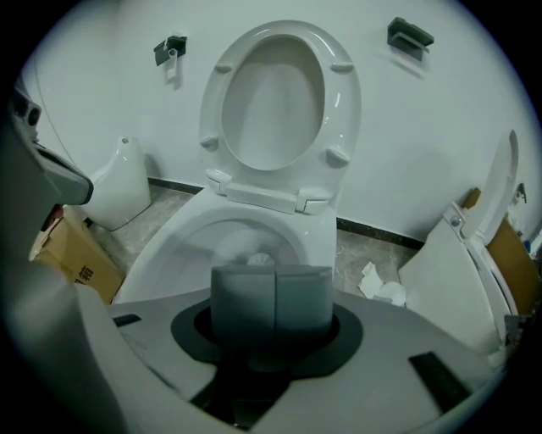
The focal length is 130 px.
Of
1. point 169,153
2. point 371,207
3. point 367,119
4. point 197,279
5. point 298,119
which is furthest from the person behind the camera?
point 169,153

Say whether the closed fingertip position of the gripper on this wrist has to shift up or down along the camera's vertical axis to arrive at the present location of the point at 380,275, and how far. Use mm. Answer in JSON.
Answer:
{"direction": "down", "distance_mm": 274}

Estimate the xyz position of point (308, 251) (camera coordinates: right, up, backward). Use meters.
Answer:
(0.070, -0.063, -0.224)

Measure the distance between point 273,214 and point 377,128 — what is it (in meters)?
0.584

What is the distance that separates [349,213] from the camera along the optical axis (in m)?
0.697

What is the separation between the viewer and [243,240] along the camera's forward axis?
1.275 ft

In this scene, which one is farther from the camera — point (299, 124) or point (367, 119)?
point (367, 119)

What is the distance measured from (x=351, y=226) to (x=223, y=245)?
76.1cm

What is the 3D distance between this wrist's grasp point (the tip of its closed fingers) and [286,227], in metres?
0.173

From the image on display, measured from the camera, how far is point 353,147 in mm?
198

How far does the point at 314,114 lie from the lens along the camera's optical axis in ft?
0.702

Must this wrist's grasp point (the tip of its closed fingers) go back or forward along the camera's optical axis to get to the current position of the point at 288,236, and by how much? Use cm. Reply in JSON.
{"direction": "forward", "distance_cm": 16.8}

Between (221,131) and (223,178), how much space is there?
11.0 cm

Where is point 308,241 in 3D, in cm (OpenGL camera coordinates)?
(7.5, -4.7, -24.1)

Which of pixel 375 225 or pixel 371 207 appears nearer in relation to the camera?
pixel 371 207

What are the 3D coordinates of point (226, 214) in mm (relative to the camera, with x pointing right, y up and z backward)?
(-109, 7, -310)

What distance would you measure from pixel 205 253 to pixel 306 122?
41.5cm

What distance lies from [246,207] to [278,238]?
118mm

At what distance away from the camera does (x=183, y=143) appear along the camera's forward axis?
0.702m

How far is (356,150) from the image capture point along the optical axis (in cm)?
47.3

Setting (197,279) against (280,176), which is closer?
(280,176)

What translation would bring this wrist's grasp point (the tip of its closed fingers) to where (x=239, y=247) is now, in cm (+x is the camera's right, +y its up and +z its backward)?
(-9.2, -4.6, -28.7)

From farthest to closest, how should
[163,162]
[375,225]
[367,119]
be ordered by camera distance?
1. [163,162]
2. [375,225]
3. [367,119]

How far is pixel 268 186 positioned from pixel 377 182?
608 mm

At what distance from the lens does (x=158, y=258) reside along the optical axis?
0.193 metres

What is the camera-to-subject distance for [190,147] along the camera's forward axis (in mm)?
711

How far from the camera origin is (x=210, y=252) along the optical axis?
0.345 m
